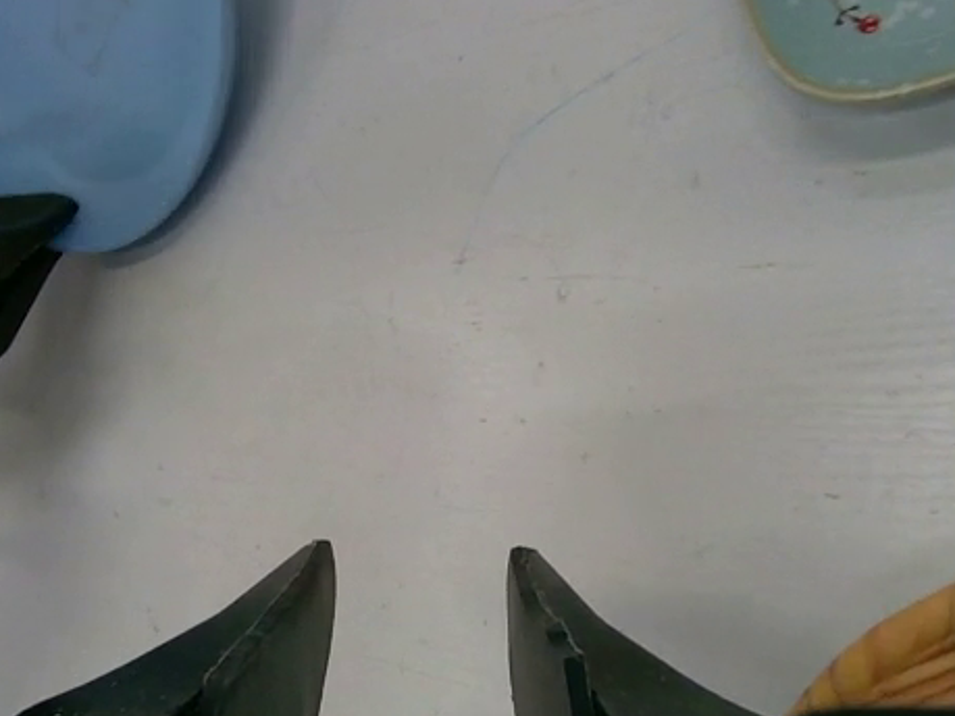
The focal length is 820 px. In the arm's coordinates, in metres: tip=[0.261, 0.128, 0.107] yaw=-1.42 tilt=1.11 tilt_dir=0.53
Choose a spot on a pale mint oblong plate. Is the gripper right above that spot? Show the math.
Pale mint oblong plate: pixel (912, 23)
Spot straight below the gripper: (632, 562)
Offset right in the image ≈ 0.075 m
Offset up in the image ≈ 0.119 m
Image right, in the arm's axes = (cos(yaw), sin(yaw)) = (cos(-1.42), sin(-1.42)) = (0.150, -0.989)
Image up, in the arm's axes = (-sin(yaw), cos(yaw)) = (0.989, 0.150)
Move = offset right × image right + offset up × image up = 0.075 × (0.150, -0.989) + 0.119 × (0.989, 0.150) = (0.129, -0.056) m
Target = tip + move = (0.261, 0.128) + (0.129, -0.056) = (0.390, 0.072) m
Length of the move = √(0.129² + (-0.056)²) = 0.141 m
Lined up (within 0.02 m)? 0.141 ≥ 0.02, so no
